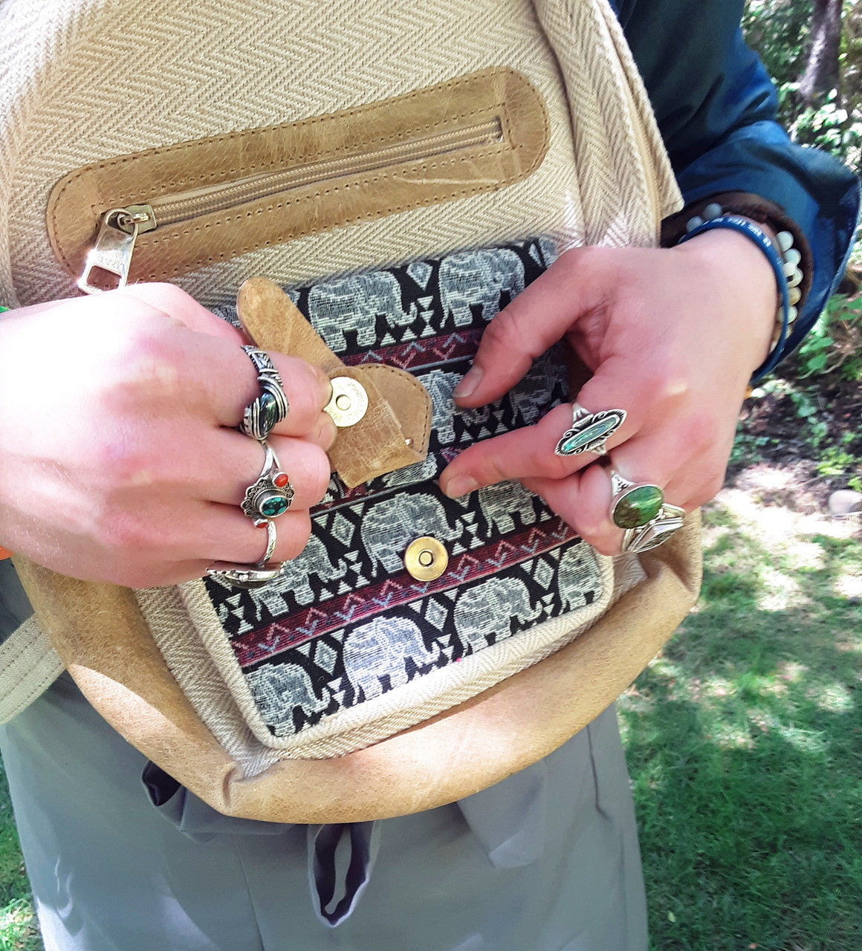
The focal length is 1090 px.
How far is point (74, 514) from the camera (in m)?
0.312
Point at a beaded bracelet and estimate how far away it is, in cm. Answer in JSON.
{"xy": [778, 264], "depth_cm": 44.3}
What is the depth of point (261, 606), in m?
0.390
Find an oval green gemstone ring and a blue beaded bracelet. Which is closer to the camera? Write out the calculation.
Oval green gemstone ring: at (634, 502), depth: about 39.7 cm
Blue beaded bracelet: at (776, 267), depth: about 44.3 cm
Depths: 39.7 < 44.3
Answer: oval green gemstone ring
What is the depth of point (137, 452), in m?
0.305
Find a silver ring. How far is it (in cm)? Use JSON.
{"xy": [267, 400], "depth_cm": 32.2}
